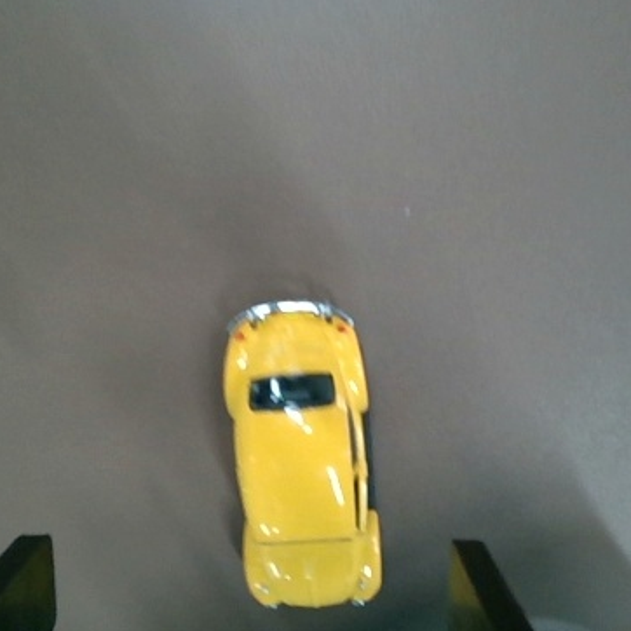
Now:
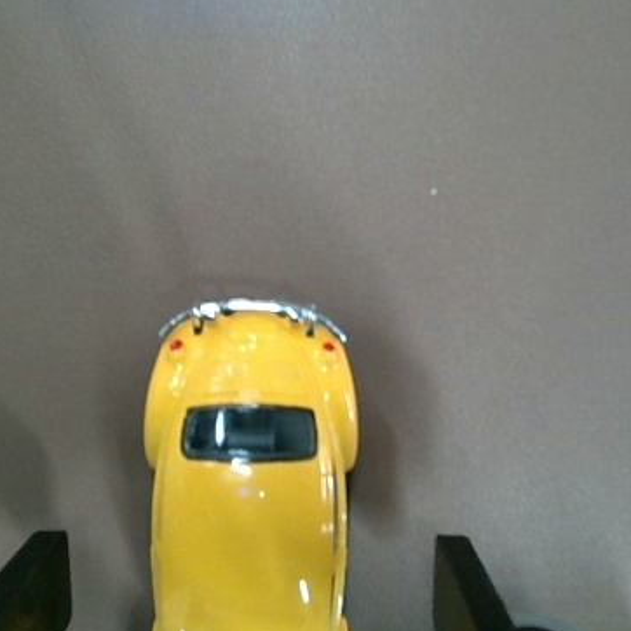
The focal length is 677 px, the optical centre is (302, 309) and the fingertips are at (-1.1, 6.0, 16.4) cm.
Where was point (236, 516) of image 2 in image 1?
[289, 446]
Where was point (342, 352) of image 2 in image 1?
[351, 331]
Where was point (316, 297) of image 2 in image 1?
[329, 285]
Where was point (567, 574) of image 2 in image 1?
[534, 471]
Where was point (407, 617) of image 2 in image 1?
[419, 508]
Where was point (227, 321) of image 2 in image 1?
[272, 318]
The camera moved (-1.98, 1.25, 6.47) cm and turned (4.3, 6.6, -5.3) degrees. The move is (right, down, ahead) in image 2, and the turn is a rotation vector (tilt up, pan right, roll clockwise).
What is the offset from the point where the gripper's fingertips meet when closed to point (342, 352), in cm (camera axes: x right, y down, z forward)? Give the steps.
Same point in image 1: (351, 331)
Lens distortion: small
Without the rotation = (351, 331) rotated by (-4.3, -6.6, 5.3) degrees = (268, 383)
Shift in x = 268 − 342 = -74 px
Pixels from centre = 268 − 302 = -34 px
Depth = (focal length × move right − pixels from centre × move ahead) ÷ shift = (677 × (-1.98) − (-34) × 6.47) ÷ (-74) = (-1340.46 − (-219.98)) ÷ (-74) = -1120.48 ÷ (-74) = 15.1 cm
Right of the camera = (x − centre x) × depth ÷ focal length = (342 − 302) × 15.1 ÷ 677 = 0.9 cm
Down from the camera = (y − centre y) × depth ÷ focal length = (352 − 309) × 15.1 ÷ 677 = 1.0 cm
From the fingertips = (right, down, depth) − fingertips = (0.9, 1.0, 15.1) − (-1.1, 6.0, 16.4) = (2.0, -5.0, -1.3) cm
Would the fingertips close on that exact spot? no
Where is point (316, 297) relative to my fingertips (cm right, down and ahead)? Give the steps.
Same point in image 1: (329, 285)
Lens distortion: small
Without the rotation = (329, 285) rotated by (-4.3, -6.6, 5.3) degrees = (251, 335)
Shift in x = 251 − 316 = -65 px
Pixels from centre = 251 − 302 = -51 px
Depth = (focal length × move right − pixels from centre × move ahead) ÷ shift = (677 × (-1.98) − (-51) × 6.47) ÷ (-65) = (-1340.46 − (-329.97)) ÷ (-65) = -1010.49 ÷ (-65) = 15.5 cm
Right of the camera = (x − centre x) × depth ÷ focal length = (316 − 302) × 15.5 ÷ 677 = 0.3 cm
Down from the camera = (y − centre y) × depth ÷ focal length = (297 − 309) × 15.5 ÷ 677 = -0.3 cm
From the fingertips = (right, down, depth) − fingertips = (0.3, -0.3, 15.5) − (-1.1, 6.0, 16.4) = (1.4, -6.3, -0.9) cm
Would the fingertips close on that exact spot? no
